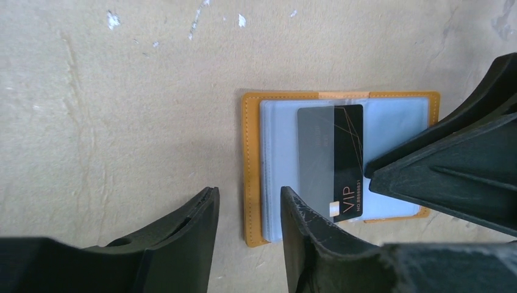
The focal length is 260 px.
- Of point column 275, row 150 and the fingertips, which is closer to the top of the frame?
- Point column 275, row 150 is closer to the top edge than the fingertips.
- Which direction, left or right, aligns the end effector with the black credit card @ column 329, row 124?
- Confirmed: right.
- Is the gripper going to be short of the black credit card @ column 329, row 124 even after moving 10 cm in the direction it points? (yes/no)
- no
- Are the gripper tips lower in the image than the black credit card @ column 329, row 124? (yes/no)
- Yes.
